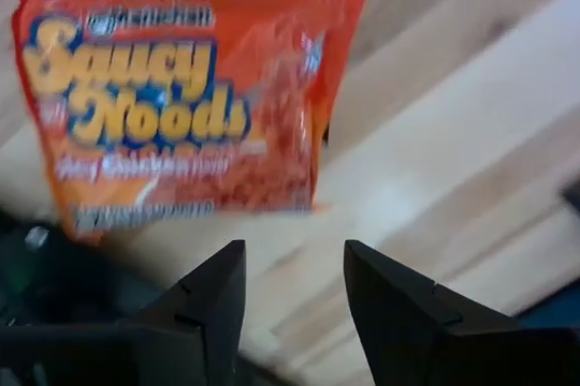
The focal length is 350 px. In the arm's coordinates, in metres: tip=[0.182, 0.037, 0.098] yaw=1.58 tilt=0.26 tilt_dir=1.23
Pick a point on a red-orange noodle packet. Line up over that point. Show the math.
Red-orange noodle packet: at (174, 107)
Going straight down, the gripper lands at: (252, 182)
Error right in the image ≈ -0.033 m
Error up in the image ≈ 0.036 m
Image right, in the arm's axes = (cos(yaw), sin(yaw)) = (cos(1.58), sin(1.58)) = (-0.009, 1.000)
Image up, in the arm's axes = (-sin(yaw), cos(yaw)) = (-1.000, -0.009)
Move = error right × image right + error up × image up = -0.033 × (-0.009, 1.000) + 0.036 × (-1.000, -0.009) = (-0.036, -0.033) m
New position = tip + move = (0.182, 0.037) + (-0.036, -0.033) = (0.146, 0.004) m
Length of the move = √((-0.036)² + (-0.033)²) = 0.049 m
Lined up before moving (within 0.02 m)? 0.049 ≥ 0.02, so no
